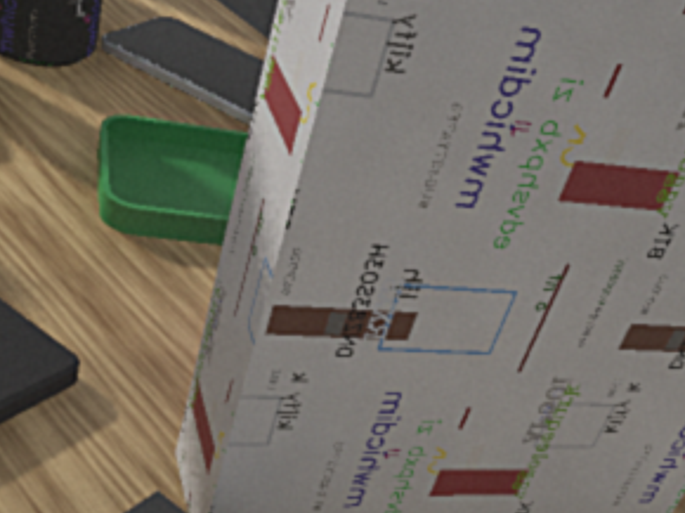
<question>How far does the camera sit from the surface at (674, 495)?</question>
<answer>The depth is 426 millimeters.</answer>
<question>Is the surface at (38, 13) nearer to the point the photo was taken from than the surface at (402, 109)? Answer yes or no.</question>
<answer>no</answer>
<question>Which one is closer up, the surface at (336, 171) or the surface at (582, 388)?</question>
<answer>the surface at (336, 171)</answer>
<question>Compute the depth difference, the surface at (442, 407) minus the surface at (421, 131).</question>
<answer>The gap is 65 millimeters.</answer>
